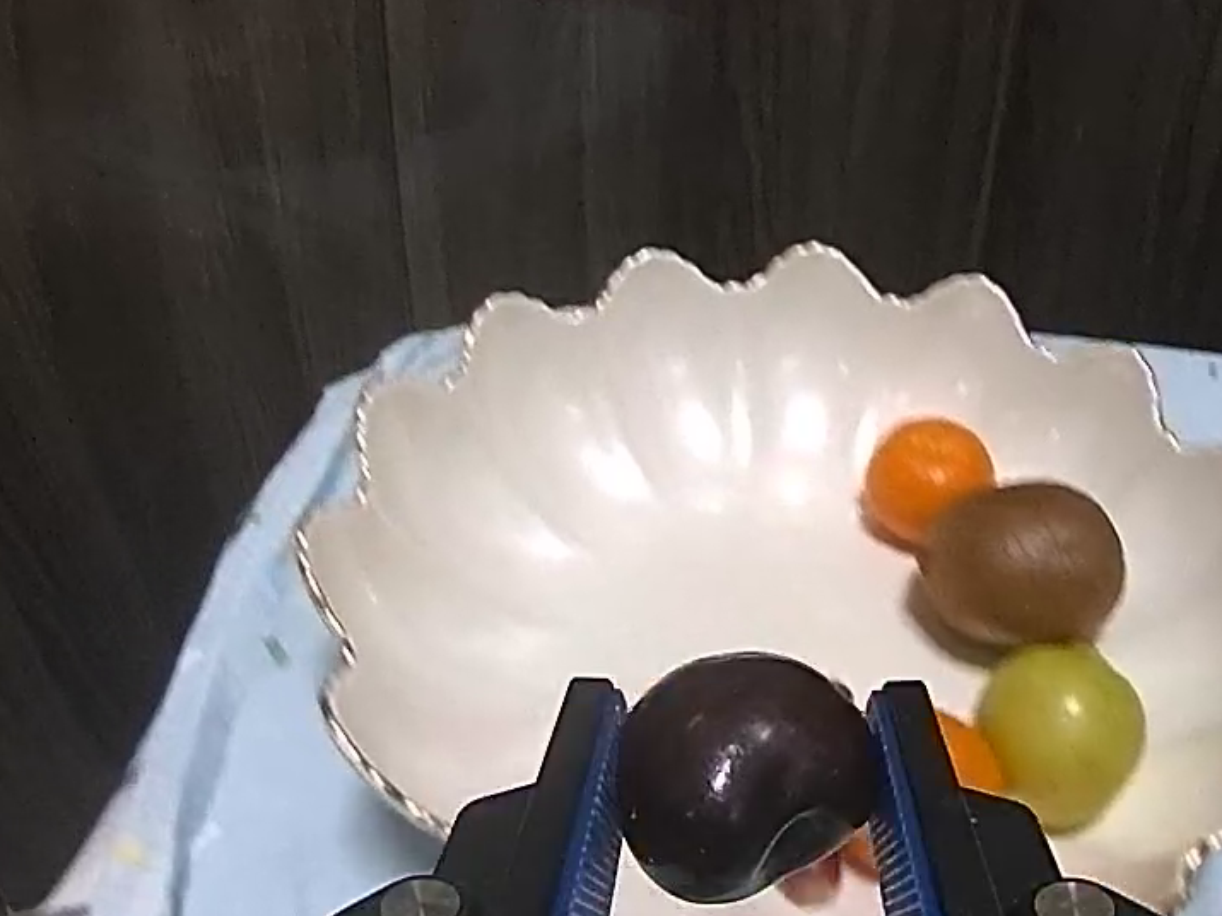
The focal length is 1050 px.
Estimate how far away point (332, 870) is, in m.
0.25
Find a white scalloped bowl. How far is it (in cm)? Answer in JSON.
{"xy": [556, 513], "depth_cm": 34.9}
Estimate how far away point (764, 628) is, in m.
0.33
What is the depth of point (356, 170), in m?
0.48
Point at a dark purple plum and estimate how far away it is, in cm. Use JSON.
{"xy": [742, 776], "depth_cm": 10.3}
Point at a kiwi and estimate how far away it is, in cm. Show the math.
Location: (1022, 564)
Edges: (916, 577), (1123, 556)
Apparent size = √((1123 - 916)² + (577 - 556)²) = 208 px
True size ≈ 6.3 cm
Distance = focal length · true size / apparent size = 1050 · 6.3 / 208 = 31.8 cm
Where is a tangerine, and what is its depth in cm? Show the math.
Location: (928, 472)
Edges: (865, 521), (972, 430)
Apparent size = √((972 - 865)² + (521 - 430)²) = 140 px
True size ≈ 4.8 cm
Distance = focal length · true size / apparent size = 1050 · 4.8 / 140 = 36.0 cm
